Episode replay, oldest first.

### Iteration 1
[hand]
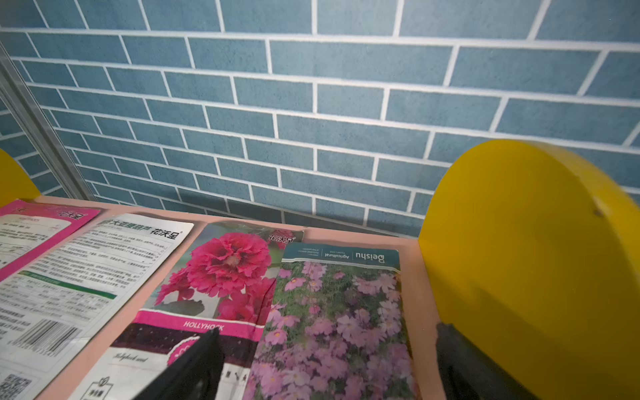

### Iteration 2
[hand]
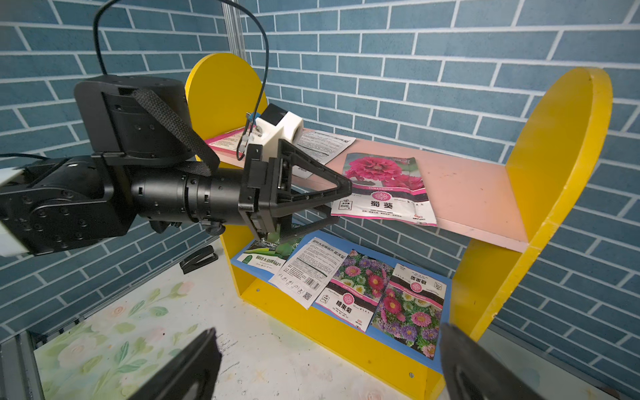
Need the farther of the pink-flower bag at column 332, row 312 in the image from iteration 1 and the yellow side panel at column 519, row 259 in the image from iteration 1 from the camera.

the pink-flower bag

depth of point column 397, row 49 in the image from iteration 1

roughly 258 millimeters

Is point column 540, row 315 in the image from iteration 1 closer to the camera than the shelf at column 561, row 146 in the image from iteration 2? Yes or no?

yes

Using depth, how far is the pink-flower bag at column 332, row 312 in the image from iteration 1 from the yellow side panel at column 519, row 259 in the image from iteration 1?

roughly 131 millimeters

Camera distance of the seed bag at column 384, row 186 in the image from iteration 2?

roughly 301 millimeters

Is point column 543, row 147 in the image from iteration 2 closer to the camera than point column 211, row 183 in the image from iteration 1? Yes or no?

yes

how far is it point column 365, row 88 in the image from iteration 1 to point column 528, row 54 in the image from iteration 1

roughly 163 millimeters

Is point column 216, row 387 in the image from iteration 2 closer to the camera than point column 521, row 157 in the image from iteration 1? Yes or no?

no

